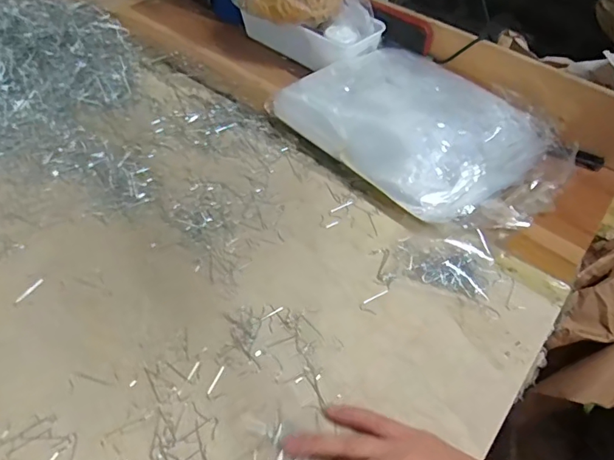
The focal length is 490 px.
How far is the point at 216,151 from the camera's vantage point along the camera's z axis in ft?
1.820

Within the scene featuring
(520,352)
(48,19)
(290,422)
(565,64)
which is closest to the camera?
(290,422)

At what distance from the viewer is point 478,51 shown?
1.911ft

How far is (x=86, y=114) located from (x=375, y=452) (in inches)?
18.94

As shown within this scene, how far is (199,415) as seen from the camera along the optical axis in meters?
0.368

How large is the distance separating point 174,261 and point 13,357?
0.139 meters

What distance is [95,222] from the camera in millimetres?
487

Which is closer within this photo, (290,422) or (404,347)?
(290,422)

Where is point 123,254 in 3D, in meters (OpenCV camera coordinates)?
(-0.164, 0.022, 0.462)

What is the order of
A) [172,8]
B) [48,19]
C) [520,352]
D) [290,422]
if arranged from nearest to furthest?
[290,422], [520,352], [48,19], [172,8]

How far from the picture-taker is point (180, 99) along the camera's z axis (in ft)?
2.018

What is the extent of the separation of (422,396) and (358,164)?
0.796 feet

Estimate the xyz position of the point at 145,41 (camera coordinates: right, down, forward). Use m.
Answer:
(-0.219, -0.262, 0.697)

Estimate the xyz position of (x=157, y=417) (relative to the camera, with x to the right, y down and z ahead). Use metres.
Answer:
(-0.107, 0.136, 0.368)

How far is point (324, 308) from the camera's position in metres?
0.430

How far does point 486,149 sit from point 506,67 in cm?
14.1

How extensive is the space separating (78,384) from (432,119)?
0.399m

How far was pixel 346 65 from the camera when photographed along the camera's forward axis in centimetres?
58.3

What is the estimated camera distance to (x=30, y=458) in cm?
35.2

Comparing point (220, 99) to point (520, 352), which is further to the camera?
point (220, 99)

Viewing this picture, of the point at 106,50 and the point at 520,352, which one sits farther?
the point at 106,50

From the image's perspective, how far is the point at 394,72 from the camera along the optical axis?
1.860 ft

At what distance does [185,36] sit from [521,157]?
1.620 feet
